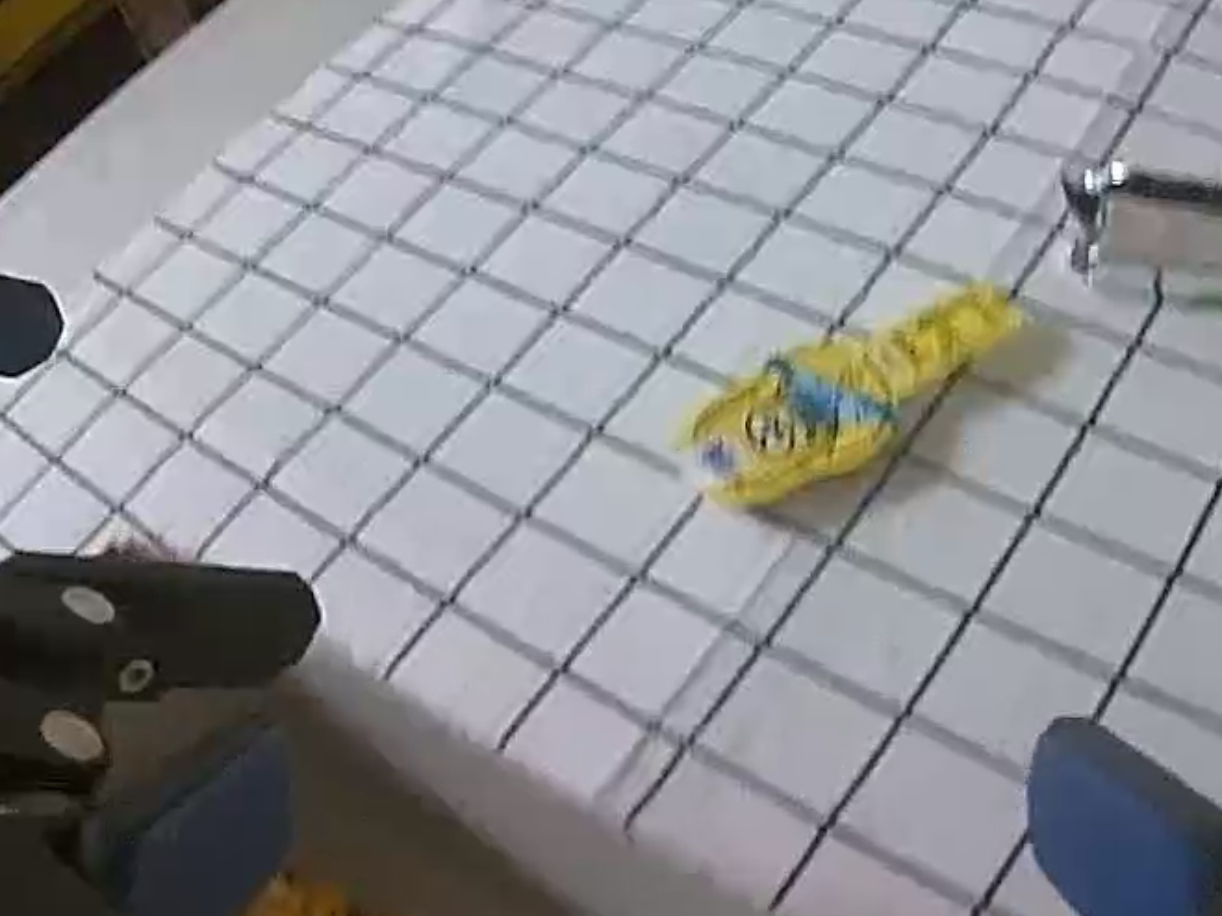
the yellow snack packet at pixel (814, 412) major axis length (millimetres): 108
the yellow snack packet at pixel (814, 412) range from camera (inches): 17
